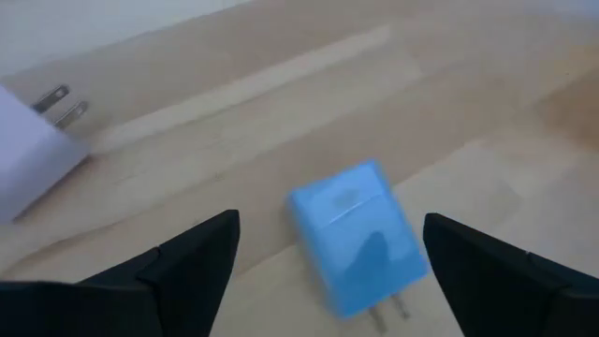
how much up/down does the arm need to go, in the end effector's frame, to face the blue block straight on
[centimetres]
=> 1.2cm down.
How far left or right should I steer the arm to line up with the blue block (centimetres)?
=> 1.2cm right.
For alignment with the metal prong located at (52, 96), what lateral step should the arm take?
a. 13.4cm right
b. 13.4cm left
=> b
